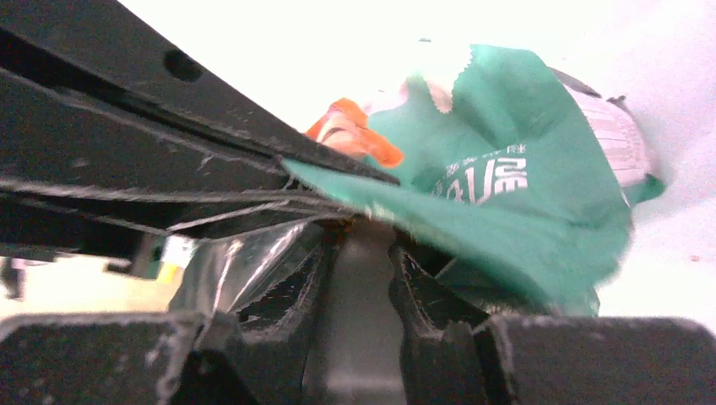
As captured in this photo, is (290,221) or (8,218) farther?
(290,221)

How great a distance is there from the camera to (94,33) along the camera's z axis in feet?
0.254

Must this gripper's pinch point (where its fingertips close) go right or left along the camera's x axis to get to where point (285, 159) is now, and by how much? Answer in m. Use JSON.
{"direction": "left", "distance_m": 0.022}

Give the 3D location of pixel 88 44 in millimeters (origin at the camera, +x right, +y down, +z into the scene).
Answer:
(-58, -34, 76)

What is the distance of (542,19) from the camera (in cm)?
39.2

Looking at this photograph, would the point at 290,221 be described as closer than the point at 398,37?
Yes

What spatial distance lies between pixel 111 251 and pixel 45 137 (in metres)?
0.063

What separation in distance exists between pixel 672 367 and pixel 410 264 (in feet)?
0.264

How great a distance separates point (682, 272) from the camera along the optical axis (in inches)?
10.05

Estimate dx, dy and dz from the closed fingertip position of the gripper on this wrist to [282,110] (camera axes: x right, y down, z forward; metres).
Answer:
(-0.155, -0.200, 0.569)

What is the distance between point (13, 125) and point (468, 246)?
0.096 metres

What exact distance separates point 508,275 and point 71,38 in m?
0.108

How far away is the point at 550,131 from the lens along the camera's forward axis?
0.373ft

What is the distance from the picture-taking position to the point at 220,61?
65.8cm

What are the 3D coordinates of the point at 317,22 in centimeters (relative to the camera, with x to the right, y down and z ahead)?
(-7.6, -31.8, 63.6)

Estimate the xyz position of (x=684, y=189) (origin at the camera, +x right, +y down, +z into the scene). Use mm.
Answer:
(239, -10, 266)

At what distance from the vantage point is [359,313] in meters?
0.097

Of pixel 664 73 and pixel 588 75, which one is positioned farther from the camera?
pixel 588 75

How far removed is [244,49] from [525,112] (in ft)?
2.093

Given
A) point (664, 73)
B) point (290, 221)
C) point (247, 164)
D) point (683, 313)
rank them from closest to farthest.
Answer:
point (247, 164), point (290, 221), point (683, 313), point (664, 73)

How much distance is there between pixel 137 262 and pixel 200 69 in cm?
7.6

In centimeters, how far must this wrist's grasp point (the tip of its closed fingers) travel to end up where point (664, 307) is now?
25.0

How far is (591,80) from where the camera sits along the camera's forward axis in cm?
33.7

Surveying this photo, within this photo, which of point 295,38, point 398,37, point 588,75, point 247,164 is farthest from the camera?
point 295,38

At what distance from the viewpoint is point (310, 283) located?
9.7 centimetres

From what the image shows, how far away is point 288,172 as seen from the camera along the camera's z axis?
0.353ft

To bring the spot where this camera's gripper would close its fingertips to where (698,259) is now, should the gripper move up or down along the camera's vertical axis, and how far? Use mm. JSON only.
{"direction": "down", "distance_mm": 21}
